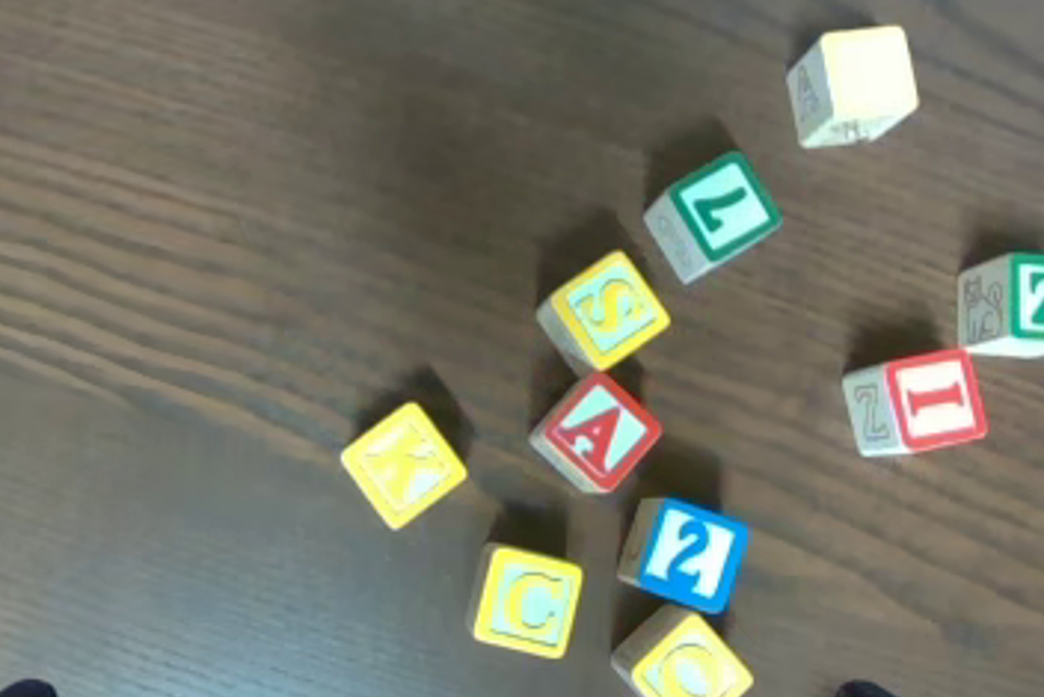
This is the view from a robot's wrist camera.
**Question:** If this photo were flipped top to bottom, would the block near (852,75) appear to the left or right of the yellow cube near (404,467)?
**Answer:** right

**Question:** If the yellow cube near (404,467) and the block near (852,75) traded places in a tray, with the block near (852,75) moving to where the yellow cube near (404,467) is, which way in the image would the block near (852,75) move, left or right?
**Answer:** left

